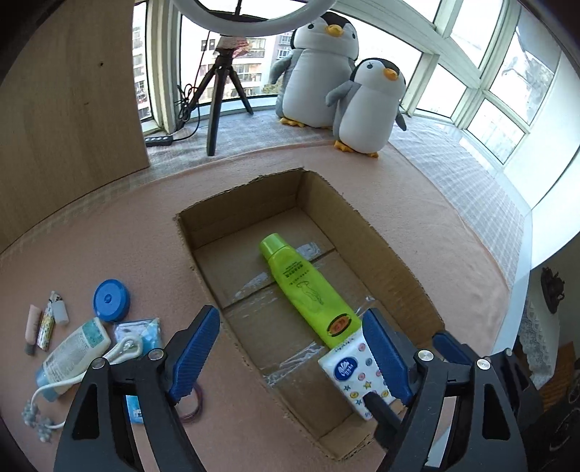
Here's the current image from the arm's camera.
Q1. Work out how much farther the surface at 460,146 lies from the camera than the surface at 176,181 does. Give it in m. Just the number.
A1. 0.449

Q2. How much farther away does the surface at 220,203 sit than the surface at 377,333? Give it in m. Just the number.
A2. 0.133

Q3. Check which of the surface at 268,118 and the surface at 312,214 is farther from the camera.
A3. surface at 268,118

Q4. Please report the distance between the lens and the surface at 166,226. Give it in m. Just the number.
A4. 0.257

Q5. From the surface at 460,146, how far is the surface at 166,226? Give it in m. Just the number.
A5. 1.175

